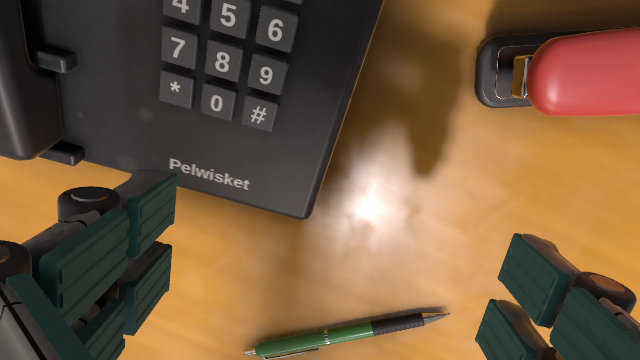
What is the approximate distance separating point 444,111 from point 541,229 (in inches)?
3.90

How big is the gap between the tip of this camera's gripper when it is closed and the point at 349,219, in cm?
9.9

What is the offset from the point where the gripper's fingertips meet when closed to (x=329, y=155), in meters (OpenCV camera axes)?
(-0.001, -0.043, 0.055)

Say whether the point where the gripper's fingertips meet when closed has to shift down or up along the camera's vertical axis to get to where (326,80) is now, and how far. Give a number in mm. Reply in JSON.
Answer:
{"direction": "up", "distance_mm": 75}

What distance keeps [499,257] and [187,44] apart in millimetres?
219

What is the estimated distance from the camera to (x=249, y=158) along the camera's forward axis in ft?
0.67

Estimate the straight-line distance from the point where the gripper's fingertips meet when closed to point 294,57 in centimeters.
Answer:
9.0

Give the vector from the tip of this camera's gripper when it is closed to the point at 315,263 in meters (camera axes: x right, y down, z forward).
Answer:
(-0.009, 0.024, 0.108)

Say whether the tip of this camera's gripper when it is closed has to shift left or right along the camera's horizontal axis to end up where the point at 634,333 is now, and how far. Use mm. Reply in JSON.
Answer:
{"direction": "right", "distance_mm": 67}

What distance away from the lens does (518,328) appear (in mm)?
133

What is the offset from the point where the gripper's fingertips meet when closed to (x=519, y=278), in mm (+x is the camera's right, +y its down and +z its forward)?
(62, 3, -13)

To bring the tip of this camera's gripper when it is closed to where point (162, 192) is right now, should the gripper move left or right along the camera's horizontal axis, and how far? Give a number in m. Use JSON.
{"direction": "left", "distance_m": 0.056}

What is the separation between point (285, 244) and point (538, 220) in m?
0.16

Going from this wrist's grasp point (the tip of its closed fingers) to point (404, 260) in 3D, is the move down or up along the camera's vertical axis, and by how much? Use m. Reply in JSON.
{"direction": "down", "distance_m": 0.022}

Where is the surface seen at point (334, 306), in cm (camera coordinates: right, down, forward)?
(1.0, 8.5, 26.4)

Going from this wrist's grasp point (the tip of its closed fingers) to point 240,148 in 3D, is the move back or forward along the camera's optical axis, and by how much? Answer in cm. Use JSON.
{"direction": "forward", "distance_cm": 5.5}

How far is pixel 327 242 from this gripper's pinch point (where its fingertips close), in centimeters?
10.4

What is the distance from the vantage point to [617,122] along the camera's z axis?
0.22 m

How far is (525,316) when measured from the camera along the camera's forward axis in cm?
14.0

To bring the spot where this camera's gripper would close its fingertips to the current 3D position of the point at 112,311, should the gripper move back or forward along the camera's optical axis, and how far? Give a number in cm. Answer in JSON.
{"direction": "back", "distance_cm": 3.9}
